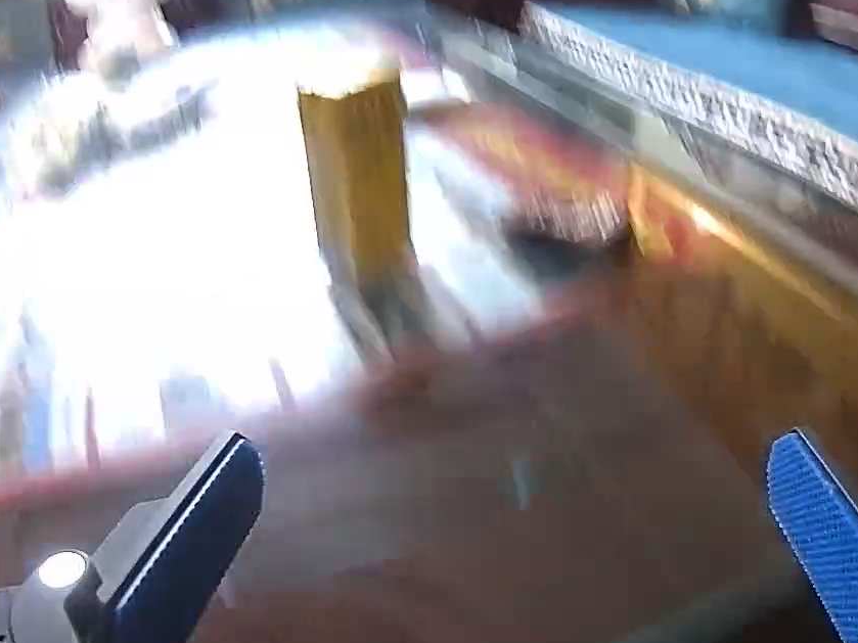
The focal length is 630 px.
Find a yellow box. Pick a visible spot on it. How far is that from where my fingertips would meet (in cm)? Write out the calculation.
Where the fingertips would meet: pixel (515, 425), depth ≈ 13.1 cm
Yellow box: pixel (351, 115), depth ≈ 31.2 cm
Ahead = object depth - fingertip depth = 31.2 - 13.1 = 18.1 cm
Right of the fingertips ≈ -8.5 cm
Down from the fingertips ≈ -11.0 cm
Total distance = √(ahead² + right² + down²) = √(18.1² + (-8.5)² + (-11.0)²) = 22.8 cm
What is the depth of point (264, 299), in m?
0.347
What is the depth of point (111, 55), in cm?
95.6
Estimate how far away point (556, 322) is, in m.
0.331
